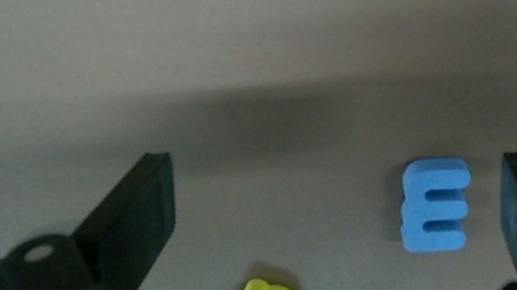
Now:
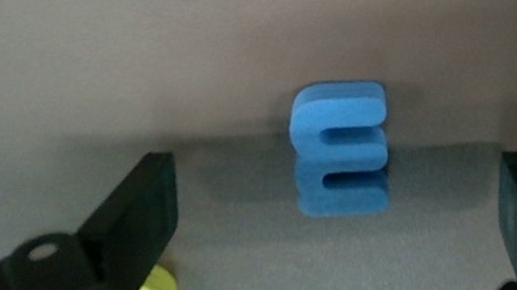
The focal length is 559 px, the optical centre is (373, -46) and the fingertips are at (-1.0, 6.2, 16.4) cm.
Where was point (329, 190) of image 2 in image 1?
[426, 232]
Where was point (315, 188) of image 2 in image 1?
[417, 231]
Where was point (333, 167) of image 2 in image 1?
[431, 217]
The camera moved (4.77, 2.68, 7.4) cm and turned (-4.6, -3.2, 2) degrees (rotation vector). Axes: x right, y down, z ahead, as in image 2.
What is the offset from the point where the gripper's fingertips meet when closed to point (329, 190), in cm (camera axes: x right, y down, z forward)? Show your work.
Match in image 1: (426, 232)
Lens distortion: small
With the camera's turn undone = (426, 232) rotated by (4.6, 3.2, -2) degrees = (464, 177)
Shift in x = 464 - 329 = 135 px
Pixels from centre = 464 - 373 = 91 px
Depth = (focal length * move right - pixels from centre * move ahead) / shift = (559 * 4.77 - 91 * 7.4) / 135 = (2666.43 - 673.4) / 135 = 1993.03 / 135 = 14.8 cm
Right of the camera = (x - centre x) * depth / focal length = (329 - 373) * 14.8 / 559 = -1.2 cm
Down from the camera = (y - centre y) * depth / focal length = (190 - (-46)) * 14.8 / 559 = 6.2 cm
Offset = (right, down, depth) - fingertips = (-1.2, 6.2, 14.8) - (-1.0, 6.2, 16.4) = (-0.2, 0.0, -1.6) cm
If I closed now, would that point be between the fingertips? yes
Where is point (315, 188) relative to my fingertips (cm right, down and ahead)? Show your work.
Match in image 1: (417, 231)
Lens distortion: small
With the camera's turn undone = (417, 231) rotated by (4.6, 3.2, -2) degrees = (455, 176)
Shift in x = 455 - 315 = 140 px
Pixels from centre = 455 - 373 = 82 px
Depth = (focal length * move right - pixels from centre * move ahead) / shift = (559 * 4.77 - 82 * 7.4) / 140 = (2666.43 - 606.8) / 140 = 2059.63 / 140 = 14.7 cm
Right of the camera = (x - centre x) * depth / focal length = (315 - 373) * 14.7 / 559 = -1.5 cm
Down from the camera = (y - centre y) * depth / focal length = (188 - (-46)) * 14.7 / 559 = 6.2 cm
Offset = (right, down, depth) - fingertips = (-1.5, 6.2, 14.7) - (-1.0, 6.2, 16.4) = (-0.5, 0.0, -1.7) cm
If I closed now, would that point be between the fingertips? yes
